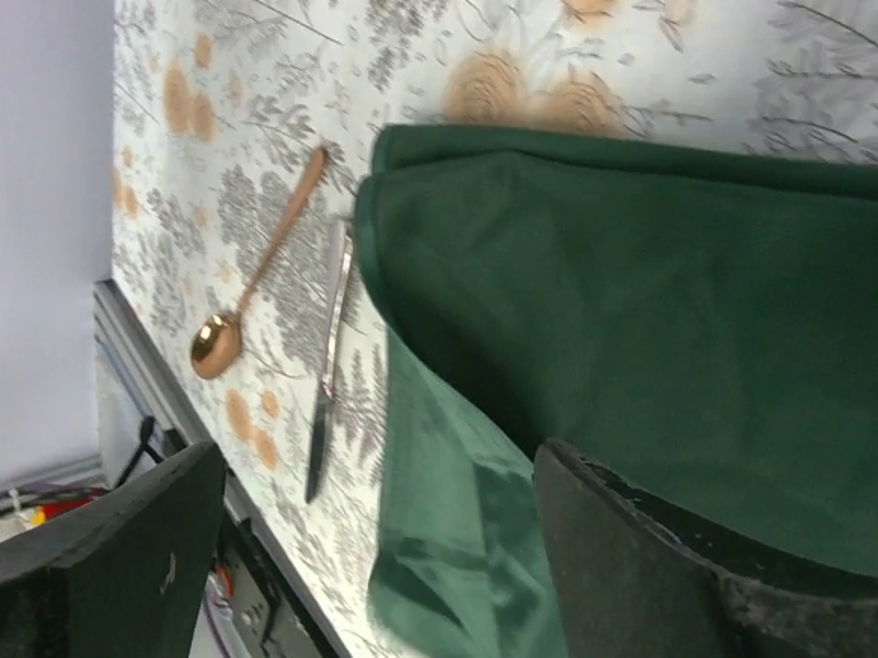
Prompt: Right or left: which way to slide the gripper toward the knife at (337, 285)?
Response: Looks like left.

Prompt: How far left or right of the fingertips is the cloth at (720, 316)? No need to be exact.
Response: Estimate: 10 cm right.

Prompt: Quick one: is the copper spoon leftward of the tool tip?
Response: Yes.

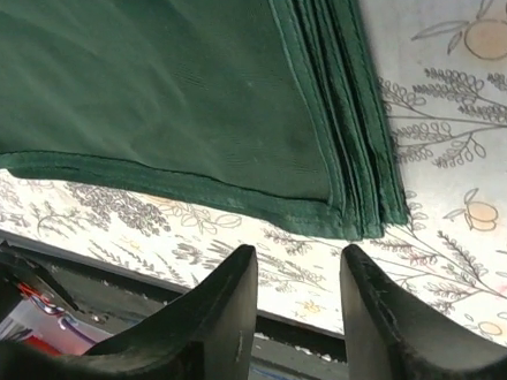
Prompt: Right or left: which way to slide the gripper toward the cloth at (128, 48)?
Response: Looks like left.

